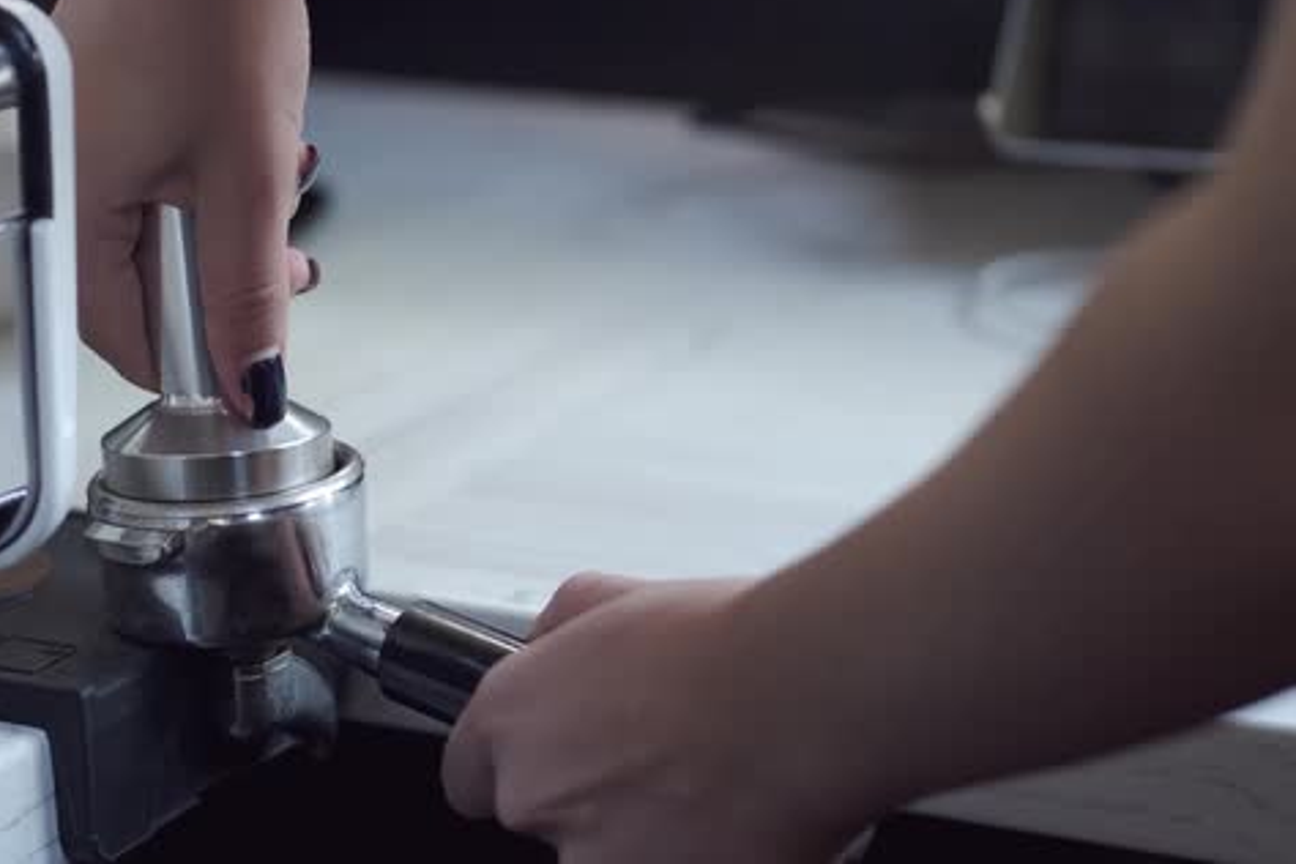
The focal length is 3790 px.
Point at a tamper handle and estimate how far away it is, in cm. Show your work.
Position in the image: (181, 315)
Edge pixels: (173, 206), (190, 403)
Apparent size = sqrt((190 - 173)^2 + (403 - 206)^2) = 198 px
Actual size: about 5.0 cm
Depth = focal length * actual size / apparent size = 3790 * 5.0 / 198 = 95.7 cm
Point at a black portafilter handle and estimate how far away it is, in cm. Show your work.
Position in the image: (416, 649)
Edge pixels: (326, 624), (488, 671)
Apparent size = sqrt((488 - 326)^2 + (671 - 624)^2) = 169 px
Actual size: about 4.1 cm
Depth = focal length * actual size / apparent size = 3790 * 4.1 / 169 = 91.9 cm
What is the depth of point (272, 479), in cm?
94.2
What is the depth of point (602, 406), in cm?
121.2
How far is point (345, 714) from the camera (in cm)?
101.4
